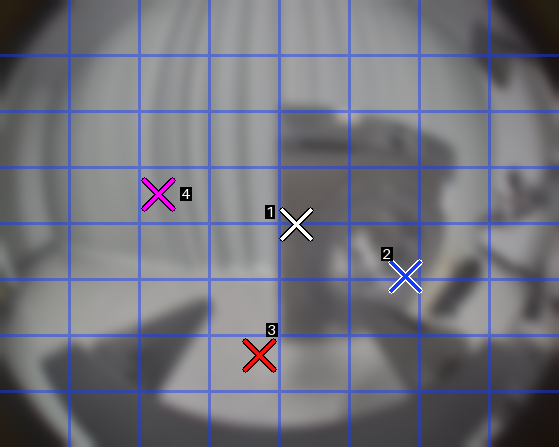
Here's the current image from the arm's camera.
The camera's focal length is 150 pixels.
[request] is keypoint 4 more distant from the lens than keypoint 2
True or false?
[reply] true
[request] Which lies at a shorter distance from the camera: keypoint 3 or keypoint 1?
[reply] keypoint 1
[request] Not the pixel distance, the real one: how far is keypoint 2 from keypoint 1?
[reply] approx. 41.7 cm
